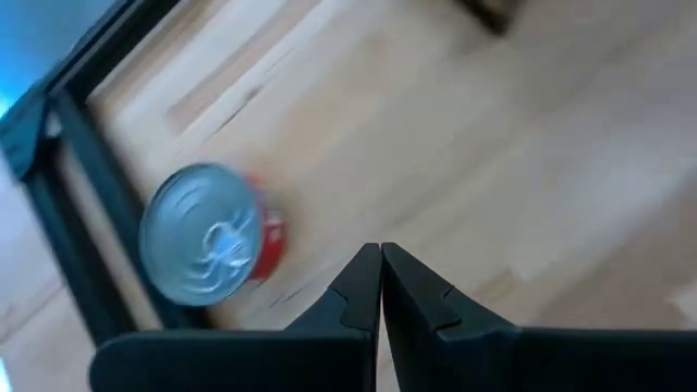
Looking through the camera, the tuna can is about 8 inches away.
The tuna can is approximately 3 inches in width.
